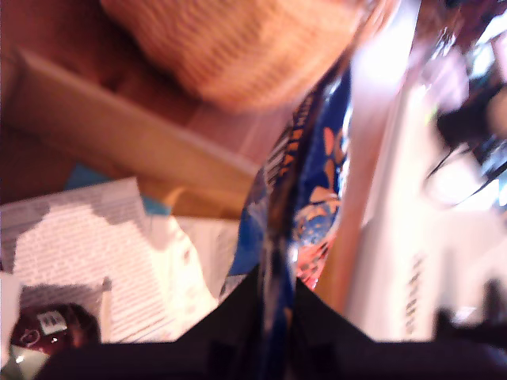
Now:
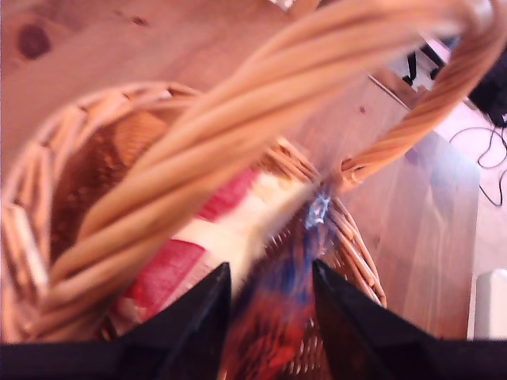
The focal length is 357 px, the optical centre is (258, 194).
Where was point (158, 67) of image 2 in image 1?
out of view
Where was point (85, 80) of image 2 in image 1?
out of view
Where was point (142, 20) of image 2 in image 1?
out of view
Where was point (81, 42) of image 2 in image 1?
out of view
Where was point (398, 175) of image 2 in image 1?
out of view
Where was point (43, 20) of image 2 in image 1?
out of view
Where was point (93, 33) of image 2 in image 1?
out of view
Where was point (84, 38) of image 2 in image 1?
out of view
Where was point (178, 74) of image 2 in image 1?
out of view
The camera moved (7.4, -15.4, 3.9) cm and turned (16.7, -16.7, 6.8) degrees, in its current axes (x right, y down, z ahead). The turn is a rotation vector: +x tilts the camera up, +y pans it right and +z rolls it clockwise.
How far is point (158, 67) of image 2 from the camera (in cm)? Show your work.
Same point in image 1: out of view, so can't triangulate
Depth by eye ≈ 36.4 cm
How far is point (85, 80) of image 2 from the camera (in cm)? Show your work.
Same point in image 1: out of view, so can't triangulate
Depth by eye ≈ 32.1 cm
